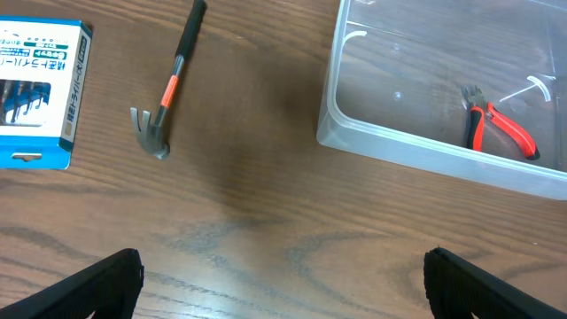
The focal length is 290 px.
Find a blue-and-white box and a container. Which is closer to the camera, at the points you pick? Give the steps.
Blue-and-white box: at (44, 43), depth ≈ 27.7 cm
Container: at (420, 48), depth ≈ 35.3 cm
Compare the depths: 27.7 < 35.3
Closer: blue-and-white box
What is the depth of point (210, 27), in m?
0.327
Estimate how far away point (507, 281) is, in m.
0.299
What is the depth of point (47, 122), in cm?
26.2
